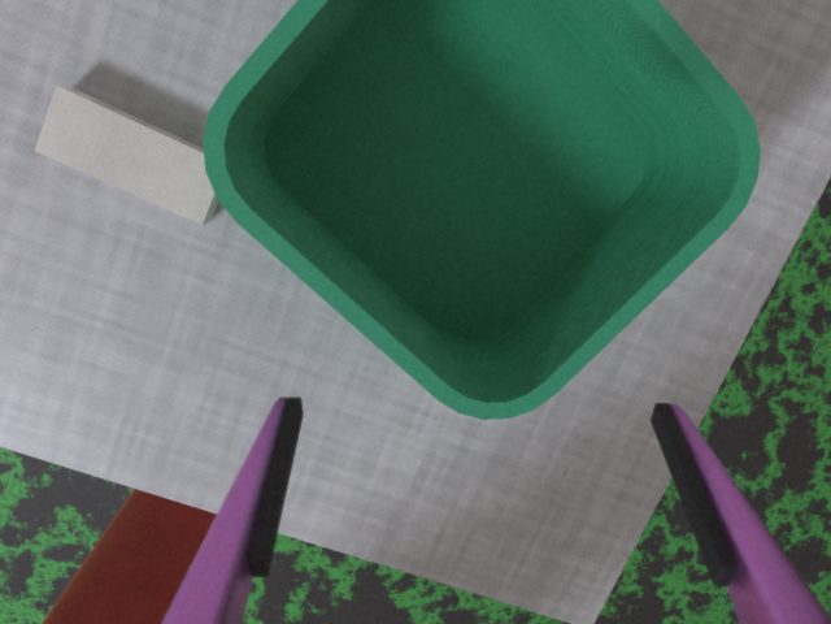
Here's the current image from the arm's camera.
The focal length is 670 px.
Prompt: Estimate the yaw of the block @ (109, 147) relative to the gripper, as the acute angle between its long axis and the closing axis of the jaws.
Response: 25°

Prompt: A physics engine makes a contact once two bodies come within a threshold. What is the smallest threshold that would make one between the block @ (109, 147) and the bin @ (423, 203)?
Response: 0.006 m

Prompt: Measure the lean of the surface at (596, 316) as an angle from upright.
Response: 0°

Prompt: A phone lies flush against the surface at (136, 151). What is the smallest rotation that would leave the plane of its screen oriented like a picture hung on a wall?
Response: 90°

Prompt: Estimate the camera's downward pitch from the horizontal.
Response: 75°

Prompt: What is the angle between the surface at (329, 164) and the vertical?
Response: 90°

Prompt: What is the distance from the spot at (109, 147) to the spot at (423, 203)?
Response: 0.108 m

